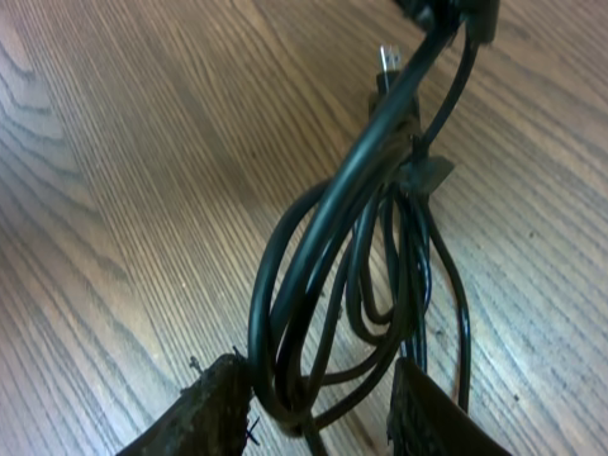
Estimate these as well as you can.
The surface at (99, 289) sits 254 millimetres from the camera.
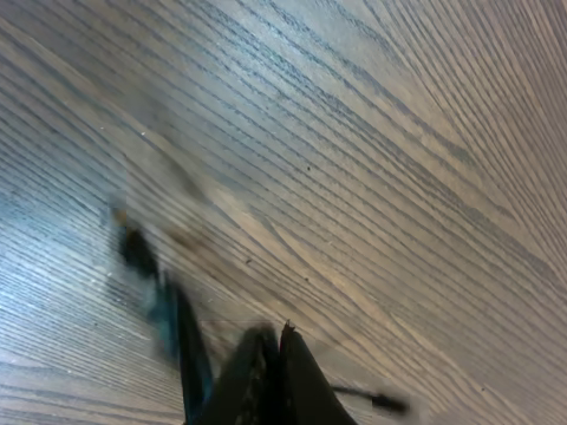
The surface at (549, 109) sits 261 millimetres from the camera.
